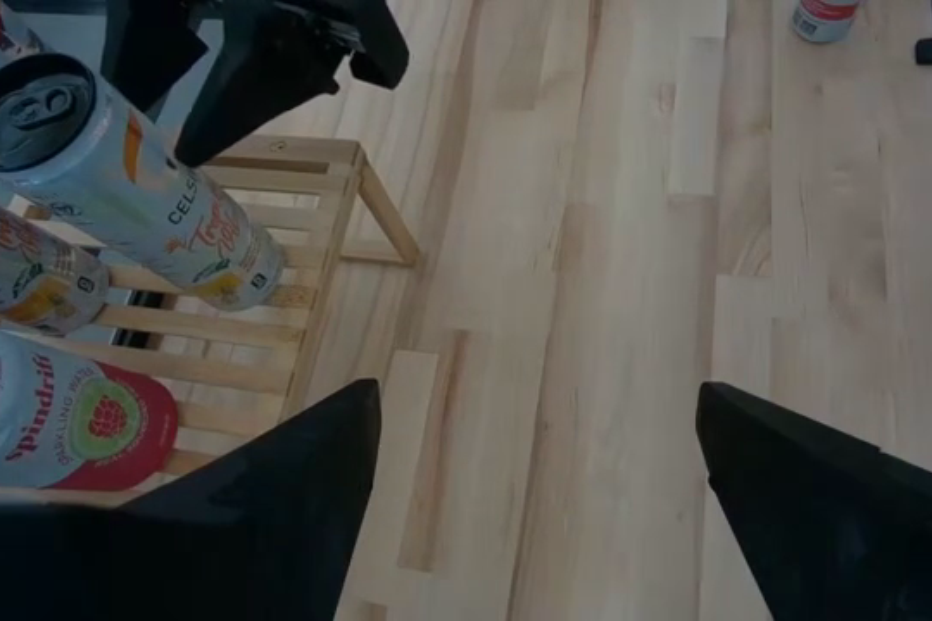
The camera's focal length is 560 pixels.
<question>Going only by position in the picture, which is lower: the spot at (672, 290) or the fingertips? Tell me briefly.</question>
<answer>The fingertips are lower in the picture.</answer>
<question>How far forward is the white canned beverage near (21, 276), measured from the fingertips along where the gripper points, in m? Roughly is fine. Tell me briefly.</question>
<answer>Looks like 0.20 metres.</answer>
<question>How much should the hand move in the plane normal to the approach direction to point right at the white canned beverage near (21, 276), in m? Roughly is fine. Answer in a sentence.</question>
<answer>Move the gripper 0.27 metres to the left and 0.03 metres down.</answer>
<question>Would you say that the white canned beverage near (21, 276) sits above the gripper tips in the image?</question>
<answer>Yes.</answer>
